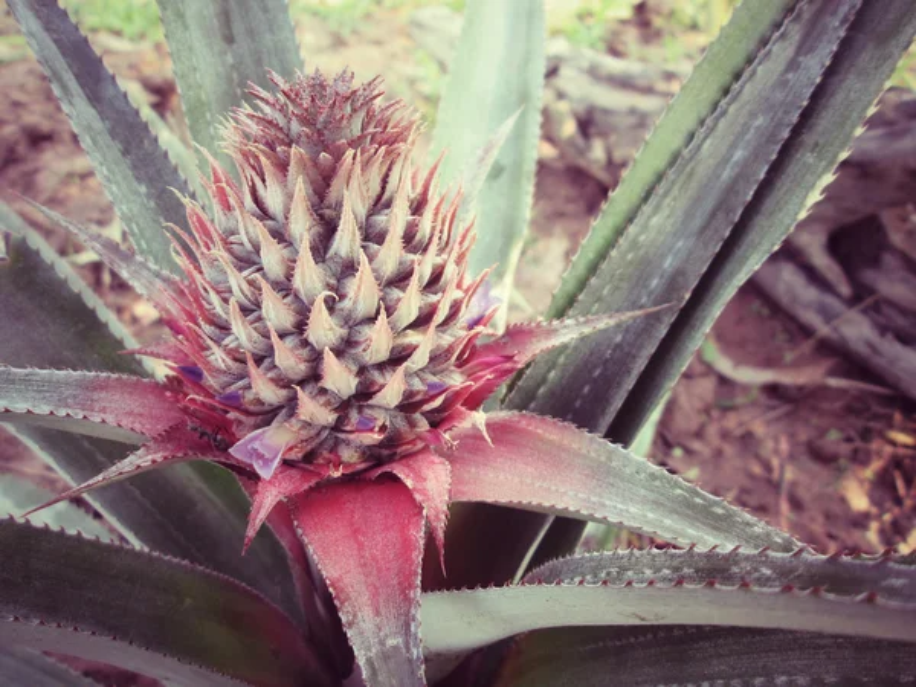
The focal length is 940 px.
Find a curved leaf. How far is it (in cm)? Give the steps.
Pixel: (593, 483)
Edges: (449, 437), (797, 544)
Size in the image = √((797 - 449)² + (544 - 437)²) = 364 px
Actual size ≈ 10.5 cm
Distance from the camera = focal length · actual size / size in the image = 940 · 10.5 / 364 = 27.1 cm
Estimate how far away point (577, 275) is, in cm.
35.1
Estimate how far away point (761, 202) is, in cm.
31.9
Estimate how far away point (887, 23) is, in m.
0.300
